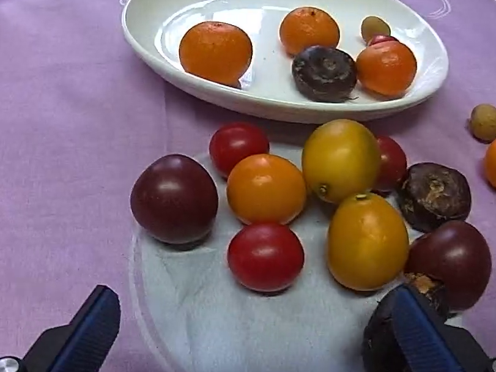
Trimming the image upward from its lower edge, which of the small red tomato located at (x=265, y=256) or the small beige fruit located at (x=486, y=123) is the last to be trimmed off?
the small beige fruit

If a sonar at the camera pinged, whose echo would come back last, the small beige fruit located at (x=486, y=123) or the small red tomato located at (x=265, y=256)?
the small beige fruit

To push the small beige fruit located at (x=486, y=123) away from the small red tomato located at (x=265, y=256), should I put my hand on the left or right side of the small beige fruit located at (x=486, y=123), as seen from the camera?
left

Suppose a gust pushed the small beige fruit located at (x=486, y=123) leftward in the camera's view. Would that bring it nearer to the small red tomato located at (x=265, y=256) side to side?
yes

